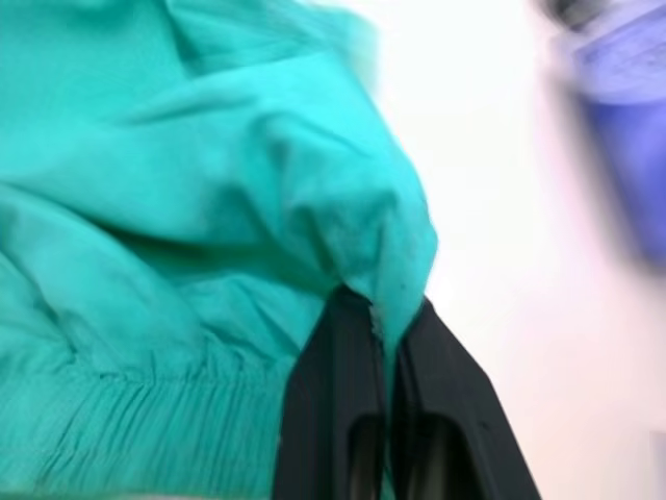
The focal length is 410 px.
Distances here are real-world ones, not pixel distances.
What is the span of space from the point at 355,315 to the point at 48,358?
0.241ft

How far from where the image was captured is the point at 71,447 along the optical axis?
8.5 cm

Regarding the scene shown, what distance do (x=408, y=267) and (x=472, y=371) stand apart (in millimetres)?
20

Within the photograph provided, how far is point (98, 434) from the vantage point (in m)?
0.087

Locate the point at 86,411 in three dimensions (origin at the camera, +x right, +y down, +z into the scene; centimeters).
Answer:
(-5.3, 3.5, 8.9)

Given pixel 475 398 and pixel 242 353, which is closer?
pixel 475 398

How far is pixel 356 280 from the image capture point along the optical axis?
76 millimetres

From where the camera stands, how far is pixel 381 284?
0.069m

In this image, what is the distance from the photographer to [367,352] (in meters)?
0.065

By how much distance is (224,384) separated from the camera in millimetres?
96

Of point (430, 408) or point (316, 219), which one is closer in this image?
point (430, 408)

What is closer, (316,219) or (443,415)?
(443,415)

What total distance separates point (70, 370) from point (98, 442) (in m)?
0.018

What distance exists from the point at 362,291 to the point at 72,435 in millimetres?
70

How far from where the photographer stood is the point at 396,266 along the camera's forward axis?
0.226ft

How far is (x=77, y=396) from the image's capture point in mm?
90

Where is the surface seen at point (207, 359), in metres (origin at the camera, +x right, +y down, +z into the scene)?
(-0.029, 0.027, 0.099)

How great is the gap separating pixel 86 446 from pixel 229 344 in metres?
0.036

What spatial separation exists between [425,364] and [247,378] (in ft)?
0.163

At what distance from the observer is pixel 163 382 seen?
0.311 feet

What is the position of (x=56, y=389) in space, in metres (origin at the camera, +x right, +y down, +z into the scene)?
(-0.060, 0.031, 0.090)
